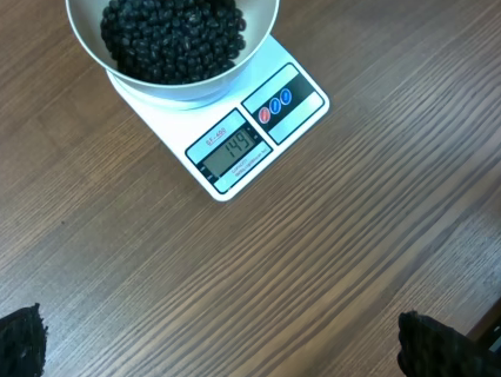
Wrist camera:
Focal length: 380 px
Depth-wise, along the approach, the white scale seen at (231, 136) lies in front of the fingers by 281 mm.
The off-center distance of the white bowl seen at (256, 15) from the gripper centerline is 23 mm right.
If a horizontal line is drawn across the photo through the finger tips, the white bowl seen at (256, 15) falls above it.
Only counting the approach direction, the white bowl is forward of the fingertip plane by 306 mm.
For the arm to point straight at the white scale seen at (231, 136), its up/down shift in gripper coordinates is 38 mm down.
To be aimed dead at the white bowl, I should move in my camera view up.
